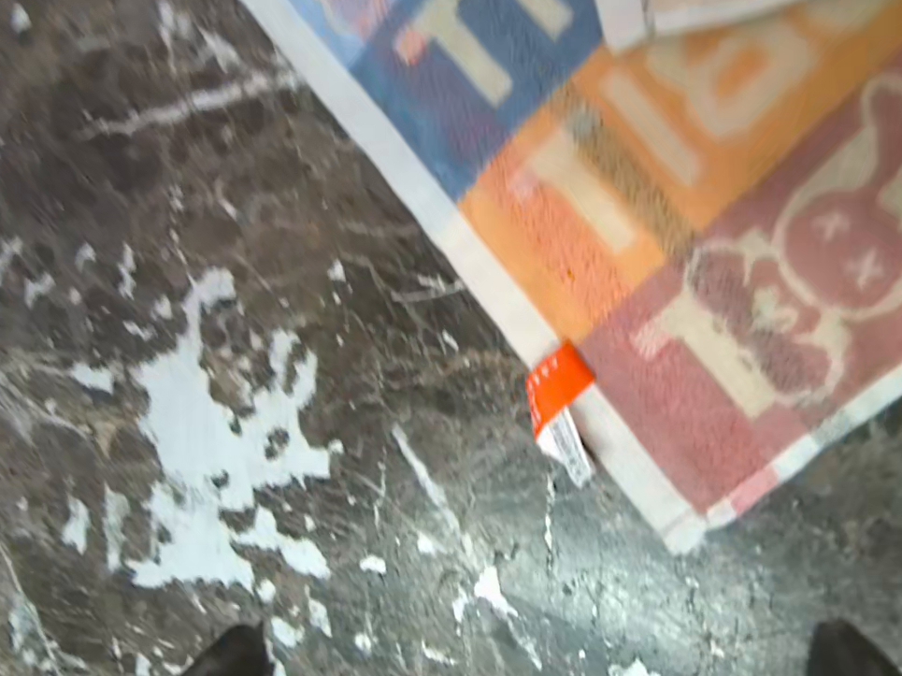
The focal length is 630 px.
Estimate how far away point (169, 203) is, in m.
0.256
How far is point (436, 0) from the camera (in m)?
0.210
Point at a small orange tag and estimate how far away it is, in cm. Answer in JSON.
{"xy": [560, 378], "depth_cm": 20.1}
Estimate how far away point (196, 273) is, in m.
0.255
